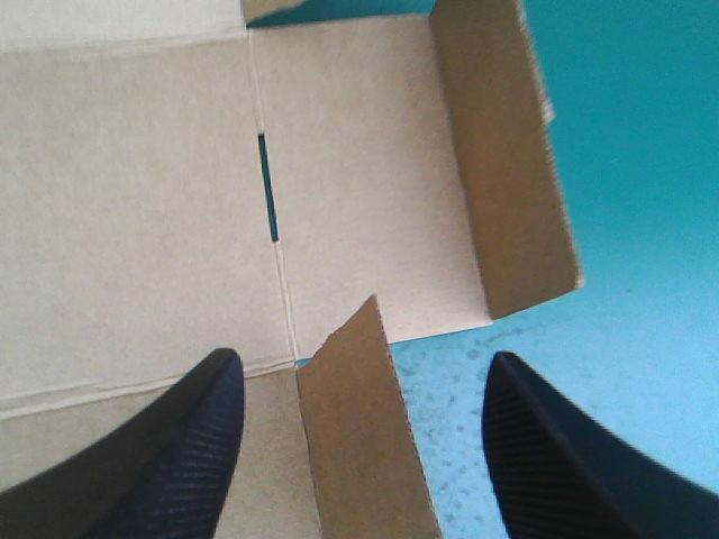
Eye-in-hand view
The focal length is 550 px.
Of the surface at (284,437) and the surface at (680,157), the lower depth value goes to the surface at (284,437).
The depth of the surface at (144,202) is 28.3 cm.
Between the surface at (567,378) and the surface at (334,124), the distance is 19.0 cm.
